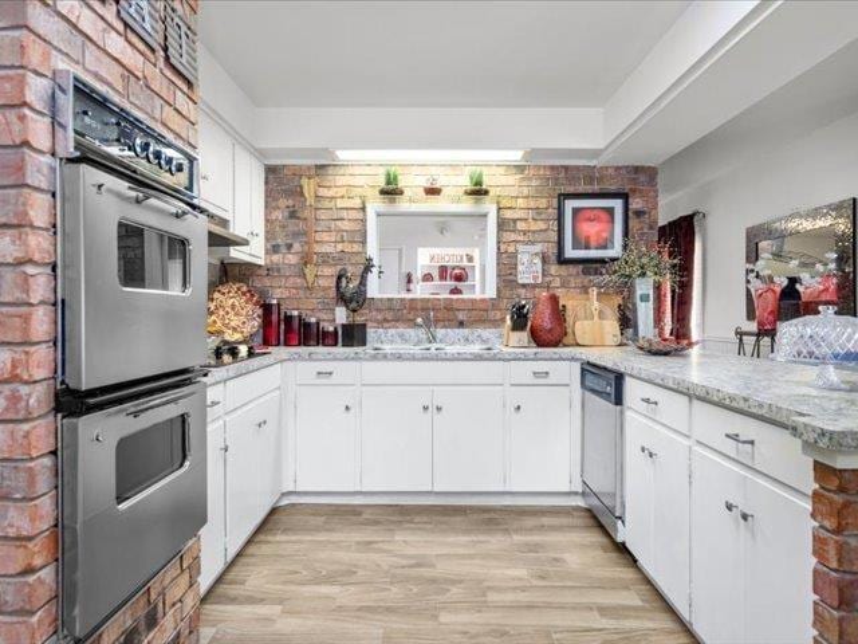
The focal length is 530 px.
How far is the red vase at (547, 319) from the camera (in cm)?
340.6
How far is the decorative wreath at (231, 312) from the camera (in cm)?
262.9
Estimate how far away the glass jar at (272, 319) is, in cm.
354.1
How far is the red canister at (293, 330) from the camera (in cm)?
355.9
